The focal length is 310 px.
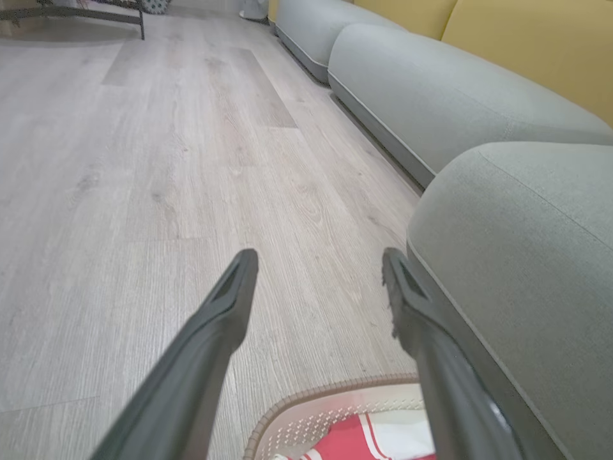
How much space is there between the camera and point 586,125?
800 mm

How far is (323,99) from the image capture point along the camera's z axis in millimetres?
1559

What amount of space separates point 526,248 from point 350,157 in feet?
2.612

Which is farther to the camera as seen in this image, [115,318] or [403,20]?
[403,20]

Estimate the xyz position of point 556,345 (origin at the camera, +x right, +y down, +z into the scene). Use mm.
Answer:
(312, 146, 366)

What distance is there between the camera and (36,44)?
142.6cm

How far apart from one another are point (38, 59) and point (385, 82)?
56.44 inches

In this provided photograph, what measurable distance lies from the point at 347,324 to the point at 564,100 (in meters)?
1.053

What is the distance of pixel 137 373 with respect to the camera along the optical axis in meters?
0.476

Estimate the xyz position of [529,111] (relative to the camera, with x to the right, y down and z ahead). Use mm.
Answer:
(569, -304, 745)

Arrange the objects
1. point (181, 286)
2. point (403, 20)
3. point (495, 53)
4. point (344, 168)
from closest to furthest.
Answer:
point (181, 286) → point (344, 168) → point (495, 53) → point (403, 20)

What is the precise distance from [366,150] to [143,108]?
82.1 centimetres

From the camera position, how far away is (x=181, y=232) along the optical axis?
0.706 meters

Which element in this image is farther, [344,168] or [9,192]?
[344,168]

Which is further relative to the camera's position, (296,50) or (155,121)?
(296,50)

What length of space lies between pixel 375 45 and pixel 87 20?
5.965 feet

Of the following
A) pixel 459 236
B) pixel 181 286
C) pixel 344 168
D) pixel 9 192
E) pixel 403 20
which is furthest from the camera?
pixel 403 20

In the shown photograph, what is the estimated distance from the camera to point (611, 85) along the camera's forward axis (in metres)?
0.895

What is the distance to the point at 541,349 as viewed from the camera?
0.382 meters

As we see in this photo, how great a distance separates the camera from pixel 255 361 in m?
0.519

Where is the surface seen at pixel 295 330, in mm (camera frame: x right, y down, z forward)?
(-19, 181, 573)

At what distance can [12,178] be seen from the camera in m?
0.739

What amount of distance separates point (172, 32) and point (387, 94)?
1646 millimetres
